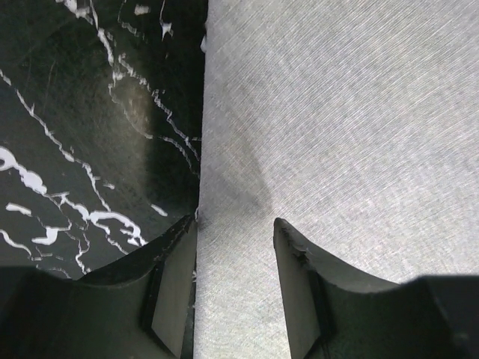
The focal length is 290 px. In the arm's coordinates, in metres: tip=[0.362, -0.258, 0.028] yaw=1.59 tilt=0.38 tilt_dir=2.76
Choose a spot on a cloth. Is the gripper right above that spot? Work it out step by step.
Cloth: pixel (341, 119)
Going straight down, the gripper lands at: (233, 206)
Gap right in the image ≈ 0.053 m
Gap up in the image ≈ 0.047 m
Image right, in the arm's axes = (cos(yaw), sin(yaw)) = (cos(1.59), sin(1.59)) = (-0.019, 1.000)
Image up, in the arm's axes = (-sin(yaw), cos(yaw)) = (-1.000, -0.019)
Move = gap right * image right + gap up * image up = 0.053 * (-0.019, 1.000) + 0.047 * (-1.000, -0.019) = (-0.048, 0.052) m
Goal = tip + move = (0.362, -0.258) + (-0.048, 0.052) = (0.314, -0.206) m
Distance to move = sqrt((-0.048)^2 + 0.052^2) = 0.071 m
Lined up (within 0.02 m)? 0.071 >= 0.02, so no
